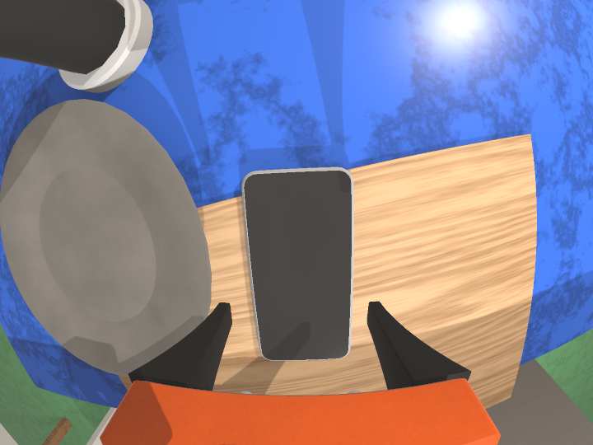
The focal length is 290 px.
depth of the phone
20.3 centimeters from the camera.
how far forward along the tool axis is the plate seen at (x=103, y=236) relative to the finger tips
Looks like 5.6 centimeters.
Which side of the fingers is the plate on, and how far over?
About 16.5 centimeters left, I think.
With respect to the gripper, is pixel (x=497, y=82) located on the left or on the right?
Easy: right.
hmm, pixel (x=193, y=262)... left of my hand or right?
It's left for pixel (x=193, y=262).
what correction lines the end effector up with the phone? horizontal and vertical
It needs 0.1 centimeters right and 1.3 centimeters up.
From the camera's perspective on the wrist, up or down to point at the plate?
Should be up.
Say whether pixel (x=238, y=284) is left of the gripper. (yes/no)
Yes.
